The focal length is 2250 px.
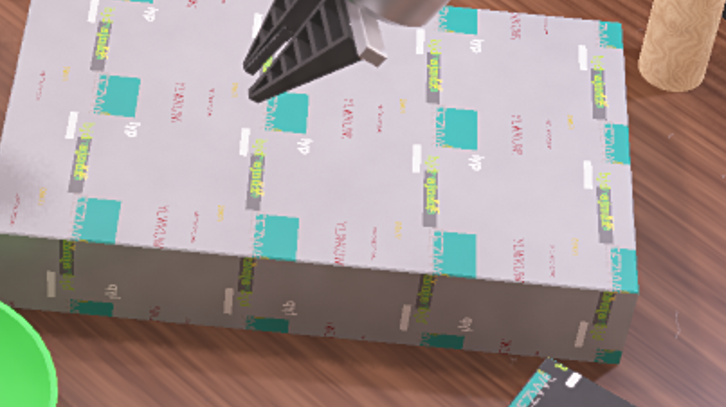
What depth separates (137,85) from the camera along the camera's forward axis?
1.131 m

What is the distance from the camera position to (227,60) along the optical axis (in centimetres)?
115.0

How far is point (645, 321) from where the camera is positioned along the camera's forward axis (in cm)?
112.9

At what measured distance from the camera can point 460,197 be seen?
43.29 inches

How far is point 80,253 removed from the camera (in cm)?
106.3

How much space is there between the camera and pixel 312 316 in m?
1.089

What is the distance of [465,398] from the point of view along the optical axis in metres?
1.084

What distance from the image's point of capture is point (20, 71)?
113.0 cm
